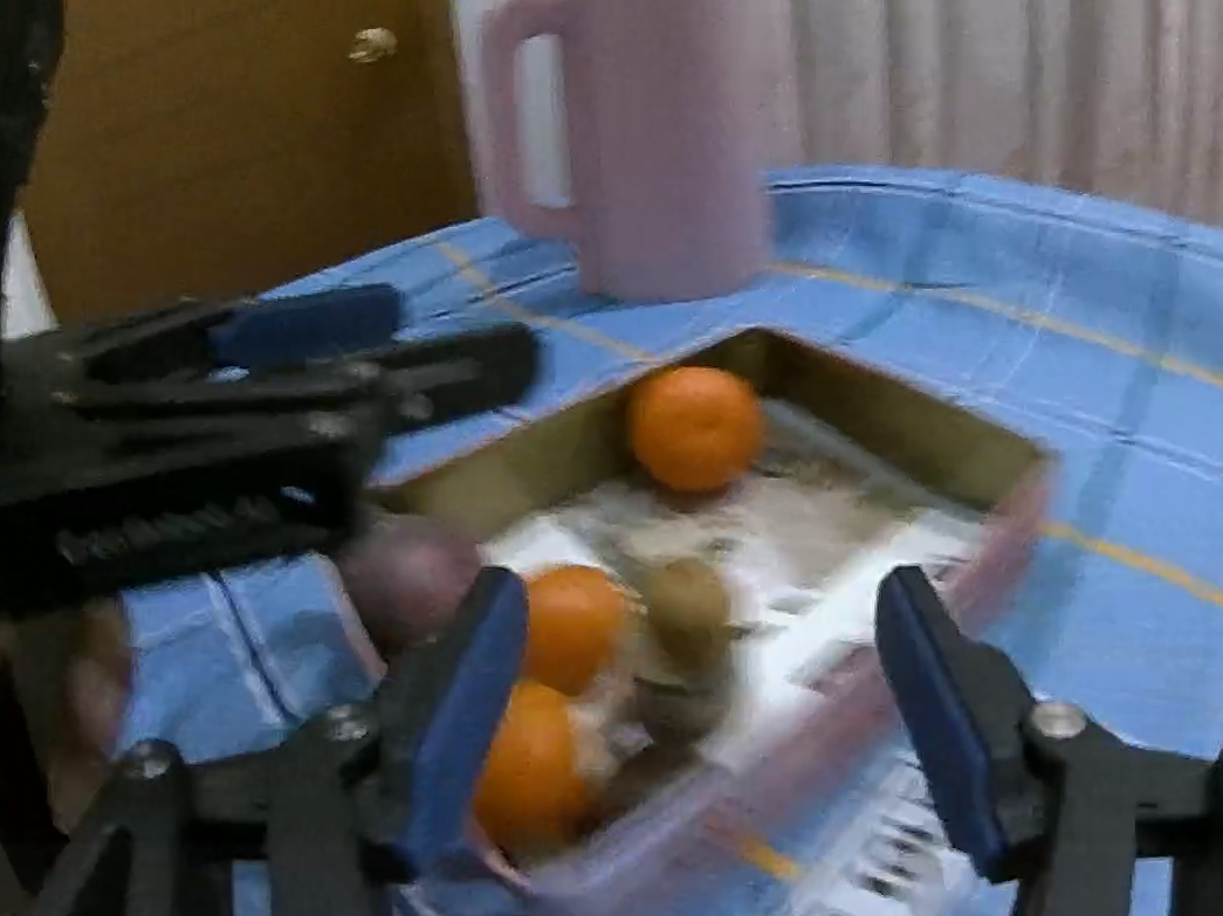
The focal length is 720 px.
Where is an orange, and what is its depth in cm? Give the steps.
Pixel: (694, 425)
Endpoints: (629, 429), (762, 429)
Span in pixels = 762 − 629 = 133 px
True span ≈ 5.0 cm
Depth = focal length × true span / span in pixels = 720 × 5.0 / 133 = 27.1 cm
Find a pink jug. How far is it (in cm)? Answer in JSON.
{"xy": [661, 60], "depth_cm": 38.5}
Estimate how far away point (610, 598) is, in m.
0.196
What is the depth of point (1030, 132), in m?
1.171
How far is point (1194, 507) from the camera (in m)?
0.234
